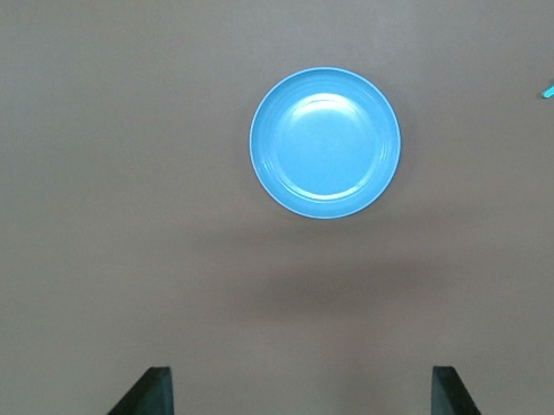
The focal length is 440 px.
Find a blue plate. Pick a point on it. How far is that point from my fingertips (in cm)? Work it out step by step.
Where the fingertips would meet: pixel (304, 376), depth ≈ 16.4 cm
Blue plate: pixel (324, 132), depth ≈ 59.1 cm
Ahead = object depth − fingertip depth = 59.1 − 16.4 = 42.7 cm
Right of the fingertips ≈ 0.0 cm
Down from the fingertips ≈ -16.7 cm
Distance = √(ahead² + right² + down²) = √(42.7² + 0.0² + (-16.7)²) = 45.8 cm
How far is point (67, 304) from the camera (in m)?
0.652
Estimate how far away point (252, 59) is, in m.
0.576
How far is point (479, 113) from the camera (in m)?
0.591
